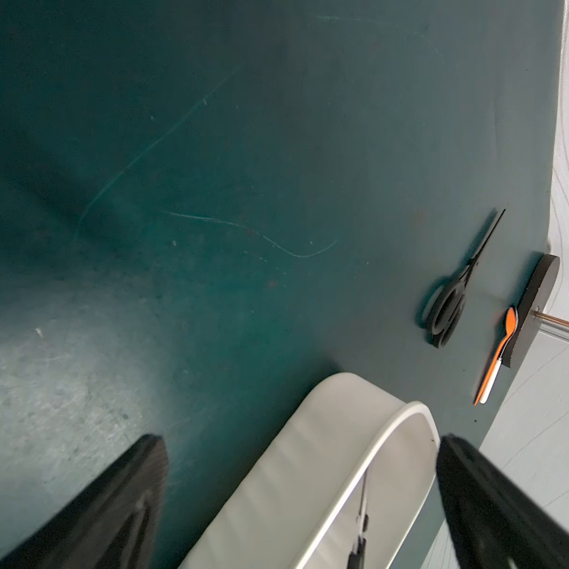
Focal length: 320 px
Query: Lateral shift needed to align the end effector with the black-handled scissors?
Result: 15.5 cm to the right.
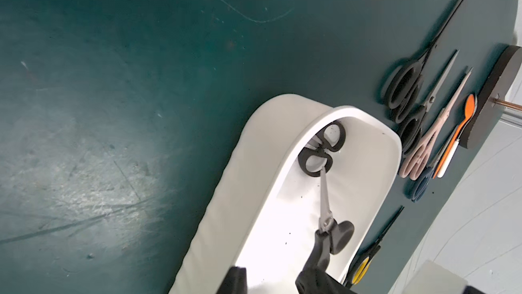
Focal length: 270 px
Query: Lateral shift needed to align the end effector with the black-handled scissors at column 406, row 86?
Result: 15.4 cm to the right.
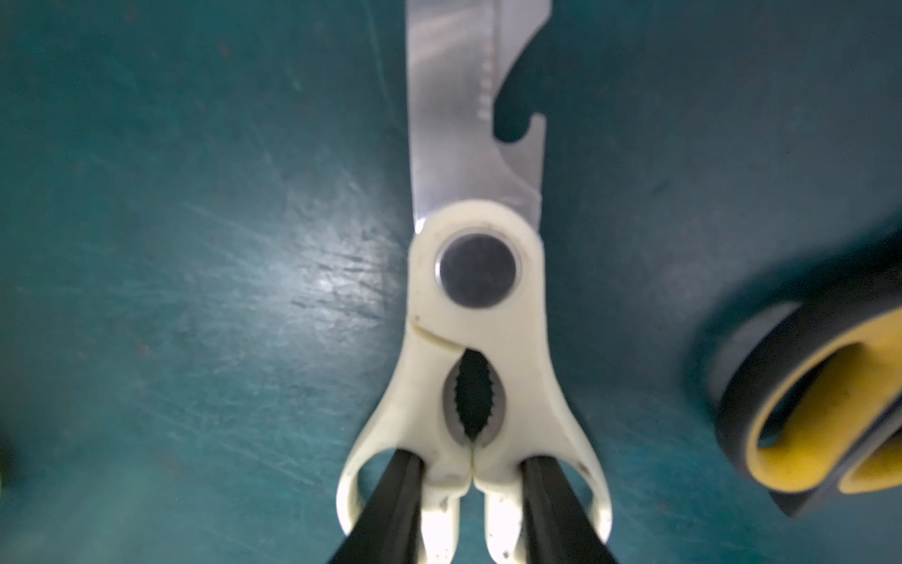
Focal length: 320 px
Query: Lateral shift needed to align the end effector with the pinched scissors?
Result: 0.2 cm to the left.
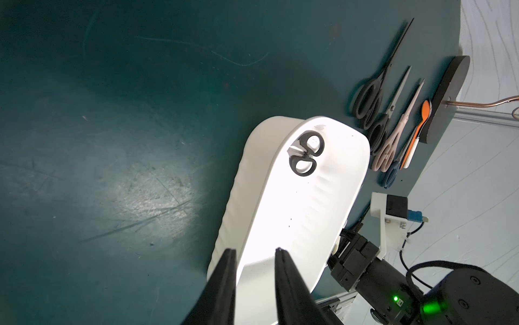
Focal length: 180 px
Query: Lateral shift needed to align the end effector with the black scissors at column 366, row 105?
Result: 17.1 cm to the right.
